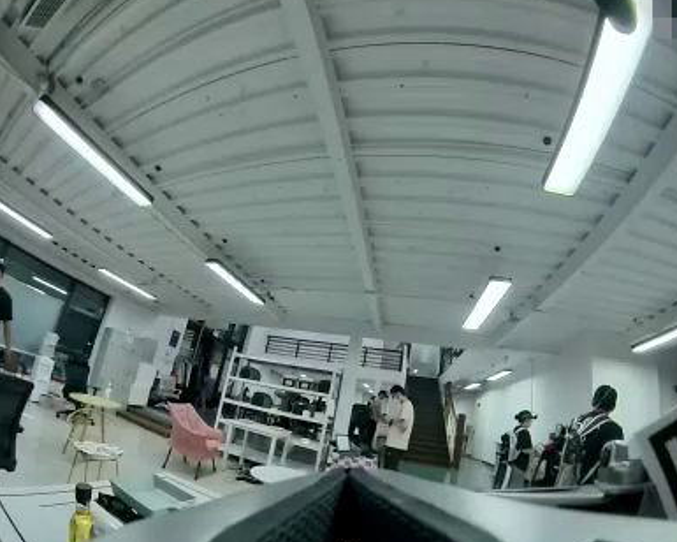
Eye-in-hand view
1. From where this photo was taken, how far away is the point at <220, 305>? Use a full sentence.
The point at <220, 305> lies at roughly 5.19 meters from the camera.
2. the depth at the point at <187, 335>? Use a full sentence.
The depth of the point at <187, 335> is 5.30 meters.
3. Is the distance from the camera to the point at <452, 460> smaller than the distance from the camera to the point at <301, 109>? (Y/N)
N
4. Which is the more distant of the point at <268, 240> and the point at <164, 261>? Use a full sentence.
Of the point at <268, 240> and the point at <164, 261>, the more distant from the viewpoint is the point at <164, 261>.
